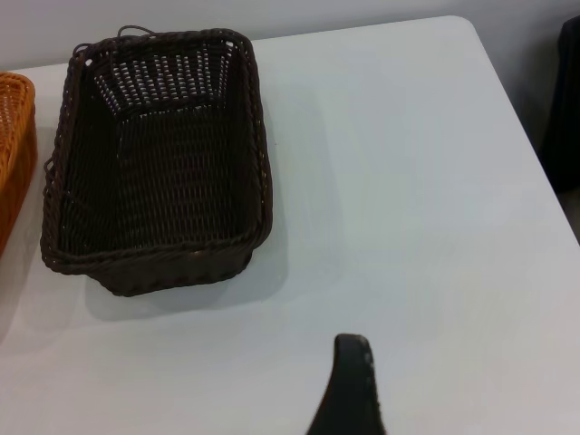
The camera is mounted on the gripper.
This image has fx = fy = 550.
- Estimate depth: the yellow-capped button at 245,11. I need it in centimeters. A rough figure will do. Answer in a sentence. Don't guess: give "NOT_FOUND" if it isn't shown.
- NOT_FOUND
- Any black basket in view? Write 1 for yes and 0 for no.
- 1
